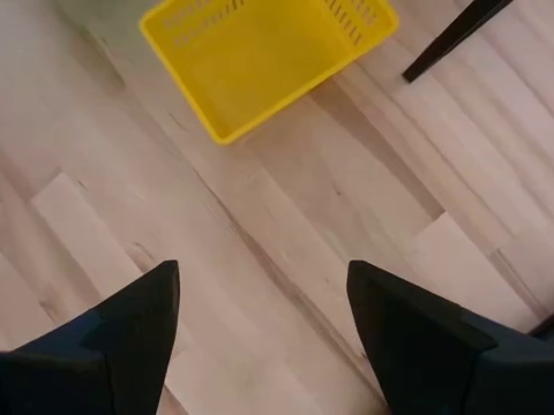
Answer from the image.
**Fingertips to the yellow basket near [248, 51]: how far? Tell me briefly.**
The distance separating the yellow basket near [248, 51] from the fingertips is 0.262 meters.

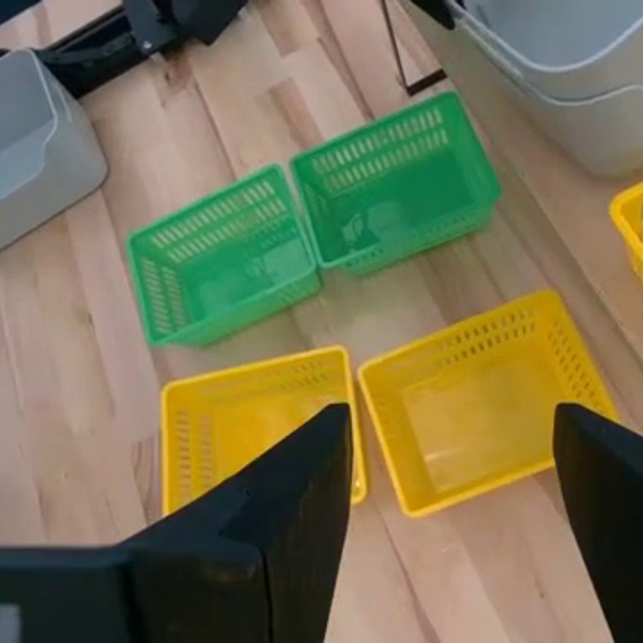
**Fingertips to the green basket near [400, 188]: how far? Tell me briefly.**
The distance separating the green basket near [400, 188] from the fingertips is 0.441 meters.

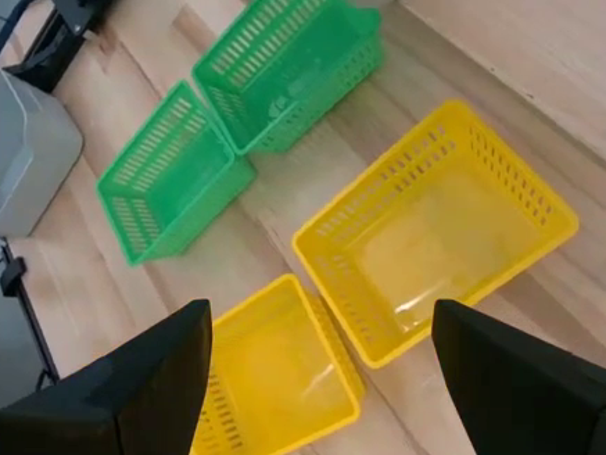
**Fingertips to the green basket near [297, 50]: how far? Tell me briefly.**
The distance separating the green basket near [297, 50] from the fingertips is 0.375 meters.

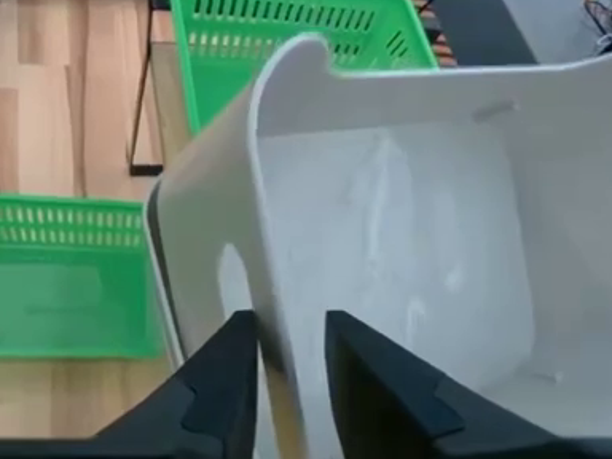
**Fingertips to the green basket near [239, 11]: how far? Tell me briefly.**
The distance separating the green basket near [239, 11] from the fingertips is 0.265 meters.

